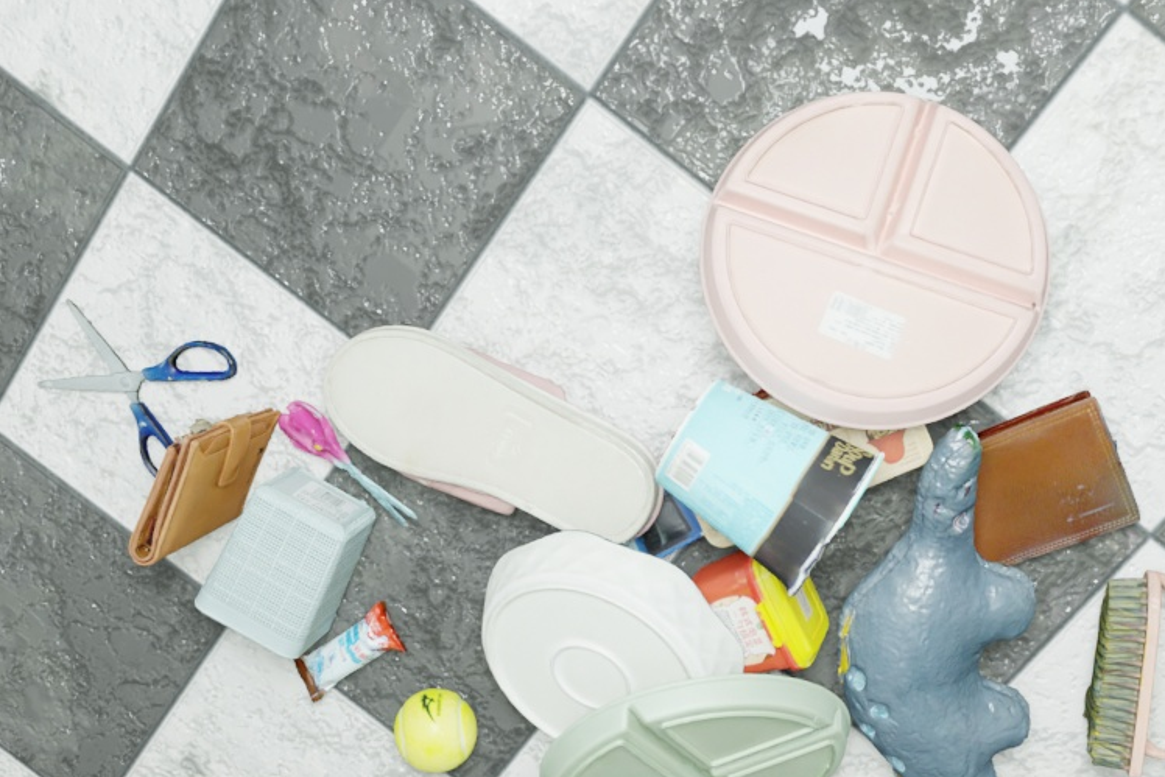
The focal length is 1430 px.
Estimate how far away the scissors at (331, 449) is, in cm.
108.8
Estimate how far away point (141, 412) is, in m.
1.104
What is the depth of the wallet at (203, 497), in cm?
105.6
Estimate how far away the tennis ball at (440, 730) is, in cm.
112.2
